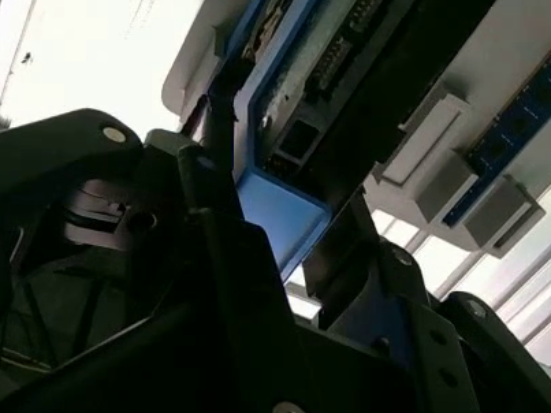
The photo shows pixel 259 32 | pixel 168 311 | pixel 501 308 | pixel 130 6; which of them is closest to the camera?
pixel 168 311

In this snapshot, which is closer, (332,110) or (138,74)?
(332,110)

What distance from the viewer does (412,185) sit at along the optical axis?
0.967 feet

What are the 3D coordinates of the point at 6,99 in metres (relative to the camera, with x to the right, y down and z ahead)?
(-0.137, -0.054, 0.264)

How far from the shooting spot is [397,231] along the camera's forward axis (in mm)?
327

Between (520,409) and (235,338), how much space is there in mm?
60

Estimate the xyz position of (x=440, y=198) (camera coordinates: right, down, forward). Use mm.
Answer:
(85, -4, 287)

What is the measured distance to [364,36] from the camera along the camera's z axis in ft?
0.341

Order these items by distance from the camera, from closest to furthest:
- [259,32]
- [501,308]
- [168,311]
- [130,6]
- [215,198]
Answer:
1. [168,311]
2. [215,198]
3. [259,32]
4. [130,6]
5. [501,308]

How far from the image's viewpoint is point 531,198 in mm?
296

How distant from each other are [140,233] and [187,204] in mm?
15

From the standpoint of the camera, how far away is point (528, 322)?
14.84 inches

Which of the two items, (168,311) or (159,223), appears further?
(159,223)

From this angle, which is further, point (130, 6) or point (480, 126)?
point (480, 126)

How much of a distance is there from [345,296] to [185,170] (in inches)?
1.86

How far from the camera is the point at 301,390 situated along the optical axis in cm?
6.9

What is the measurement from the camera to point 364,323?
112mm

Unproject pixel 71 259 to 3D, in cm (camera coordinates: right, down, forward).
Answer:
(-3.9, 1.0, 10.1)

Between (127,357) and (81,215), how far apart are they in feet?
0.132

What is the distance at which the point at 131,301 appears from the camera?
9.5 cm

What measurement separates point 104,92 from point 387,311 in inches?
8.23

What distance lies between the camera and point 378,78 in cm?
10.6

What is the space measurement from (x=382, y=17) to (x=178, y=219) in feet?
0.179
